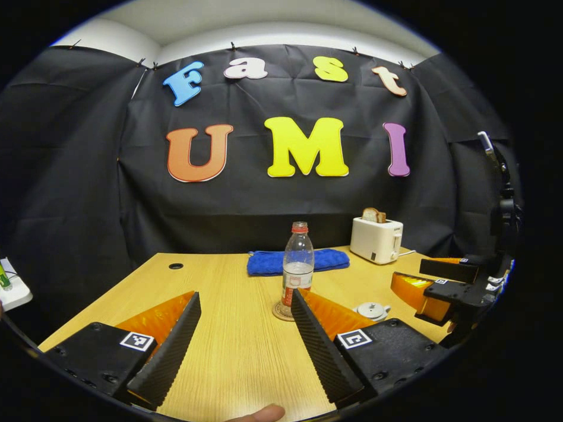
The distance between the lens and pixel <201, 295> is 37.5 cm.
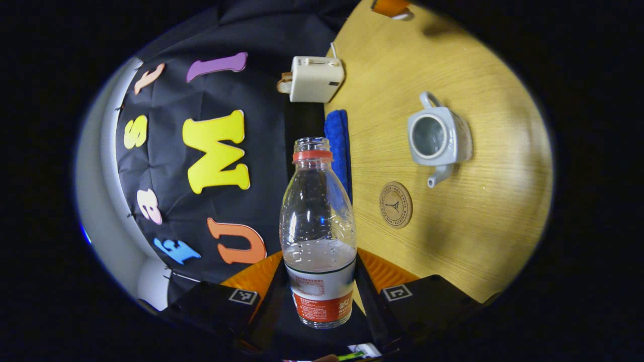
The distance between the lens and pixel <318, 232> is 9.3 cm.
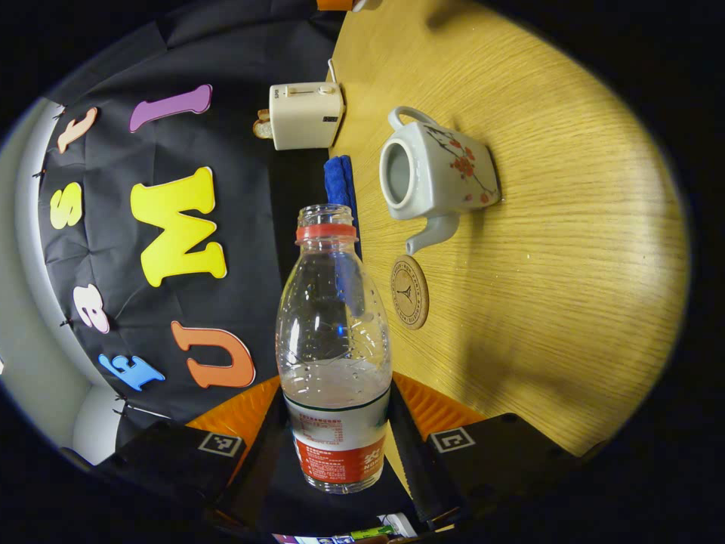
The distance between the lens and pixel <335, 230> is 9.8 cm.
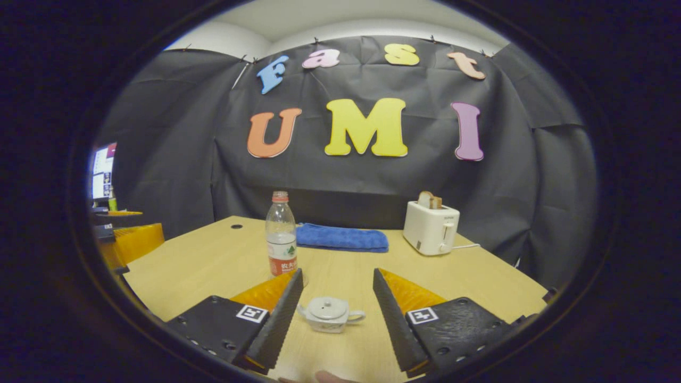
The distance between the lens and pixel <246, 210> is 93.6 cm.
